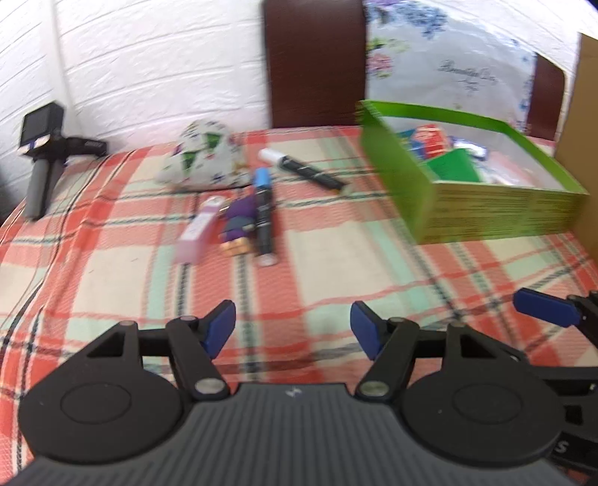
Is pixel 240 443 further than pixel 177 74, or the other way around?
pixel 177 74

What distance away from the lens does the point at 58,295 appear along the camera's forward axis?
0.605ft

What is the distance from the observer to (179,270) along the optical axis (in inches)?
8.43

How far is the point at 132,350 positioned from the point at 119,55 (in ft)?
1.558

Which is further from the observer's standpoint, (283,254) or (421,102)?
(421,102)

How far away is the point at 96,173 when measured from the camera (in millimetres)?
348

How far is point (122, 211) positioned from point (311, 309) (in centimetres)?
23.5

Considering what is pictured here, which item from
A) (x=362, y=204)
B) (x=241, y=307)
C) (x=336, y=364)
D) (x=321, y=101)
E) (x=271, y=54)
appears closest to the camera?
(x=336, y=364)

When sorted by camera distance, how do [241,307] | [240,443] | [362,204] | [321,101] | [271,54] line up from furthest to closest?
[321,101] > [271,54] > [362,204] > [241,307] > [240,443]

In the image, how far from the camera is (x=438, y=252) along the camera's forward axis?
8.65 inches

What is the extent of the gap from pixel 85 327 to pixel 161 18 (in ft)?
1.421

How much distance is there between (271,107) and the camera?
42.0 centimetres

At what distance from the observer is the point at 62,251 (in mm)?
235

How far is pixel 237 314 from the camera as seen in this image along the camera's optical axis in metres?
0.185

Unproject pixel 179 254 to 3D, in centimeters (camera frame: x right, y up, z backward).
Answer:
(-9.1, -1.1, -21.4)

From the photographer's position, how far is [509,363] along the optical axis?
0.056 metres

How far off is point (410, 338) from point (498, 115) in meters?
0.647

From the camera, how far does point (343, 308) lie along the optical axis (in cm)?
18.5

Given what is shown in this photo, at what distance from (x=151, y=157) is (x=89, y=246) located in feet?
0.638

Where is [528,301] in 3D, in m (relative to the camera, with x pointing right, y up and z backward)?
(0.163, -0.042, -0.138)

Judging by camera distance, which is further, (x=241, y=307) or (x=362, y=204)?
(x=362, y=204)

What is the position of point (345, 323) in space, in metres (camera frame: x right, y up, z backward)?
(0.035, -0.054, -0.177)

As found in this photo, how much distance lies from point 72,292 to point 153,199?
0.461ft
